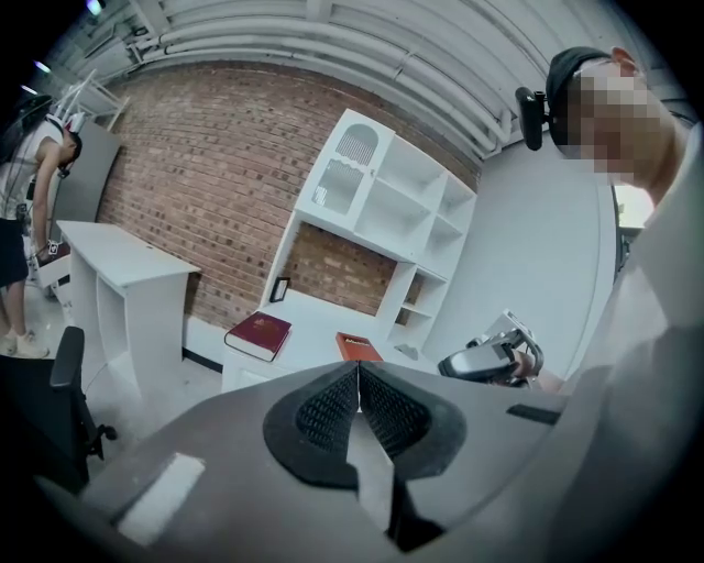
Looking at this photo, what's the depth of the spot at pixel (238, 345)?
about 41.4 centimeters

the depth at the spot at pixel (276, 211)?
about 97.9 centimeters

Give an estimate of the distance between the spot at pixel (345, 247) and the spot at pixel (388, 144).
about 68.6 centimeters

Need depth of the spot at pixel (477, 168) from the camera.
about 129.5 centimeters

